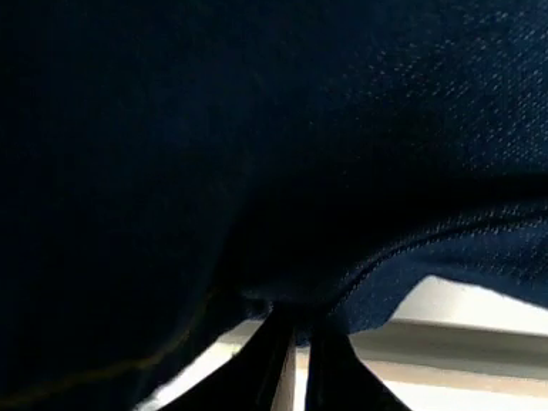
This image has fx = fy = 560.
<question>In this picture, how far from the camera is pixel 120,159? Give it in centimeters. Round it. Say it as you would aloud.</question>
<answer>Thirteen centimetres.</answer>
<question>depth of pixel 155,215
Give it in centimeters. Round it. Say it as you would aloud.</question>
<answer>Thirteen centimetres.</answer>
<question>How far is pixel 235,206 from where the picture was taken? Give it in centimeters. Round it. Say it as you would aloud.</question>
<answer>Thirteen centimetres.</answer>
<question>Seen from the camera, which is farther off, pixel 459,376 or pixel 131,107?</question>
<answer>Pixel 459,376.</answer>
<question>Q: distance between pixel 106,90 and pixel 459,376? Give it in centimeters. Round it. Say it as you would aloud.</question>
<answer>Twelve centimetres.</answer>
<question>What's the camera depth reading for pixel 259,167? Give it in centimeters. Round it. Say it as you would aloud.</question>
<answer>Twelve centimetres.</answer>
